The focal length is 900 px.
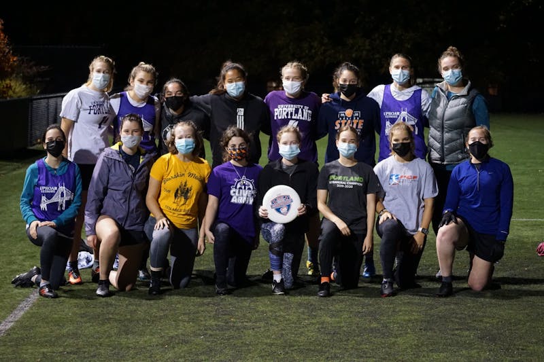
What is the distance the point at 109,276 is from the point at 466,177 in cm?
318

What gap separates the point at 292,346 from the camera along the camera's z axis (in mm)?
6129

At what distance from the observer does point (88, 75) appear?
29547 mm

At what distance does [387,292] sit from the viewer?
748 cm

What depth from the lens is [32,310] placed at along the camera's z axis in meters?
7.06

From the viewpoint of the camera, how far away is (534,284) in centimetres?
791

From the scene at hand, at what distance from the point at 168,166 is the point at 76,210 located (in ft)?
2.88

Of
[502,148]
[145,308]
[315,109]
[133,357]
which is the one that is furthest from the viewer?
[502,148]

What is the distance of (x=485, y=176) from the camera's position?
7691 millimetres

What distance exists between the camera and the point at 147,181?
7875 mm

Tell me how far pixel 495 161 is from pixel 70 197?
368 cm

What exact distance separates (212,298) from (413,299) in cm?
166

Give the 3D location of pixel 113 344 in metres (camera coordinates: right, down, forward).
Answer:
(-1.08, 1.12, 6.16)

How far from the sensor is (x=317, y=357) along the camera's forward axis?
19.3ft

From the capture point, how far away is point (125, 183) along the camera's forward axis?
773 centimetres

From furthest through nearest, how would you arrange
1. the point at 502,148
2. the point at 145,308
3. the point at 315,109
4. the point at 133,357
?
the point at 502,148
the point at 315,109
the point at 145,308
the point at 133,357

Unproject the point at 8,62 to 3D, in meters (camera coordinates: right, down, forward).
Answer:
(-6.28, -2.82, 21.47)

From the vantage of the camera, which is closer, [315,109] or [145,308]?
[145,308]

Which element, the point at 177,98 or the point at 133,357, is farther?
the point at 177,98

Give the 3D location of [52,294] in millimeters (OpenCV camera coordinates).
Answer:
(-1817, 941, 7461)

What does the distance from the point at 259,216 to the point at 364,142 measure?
1318mm

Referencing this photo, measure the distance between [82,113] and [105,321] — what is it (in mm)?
2260
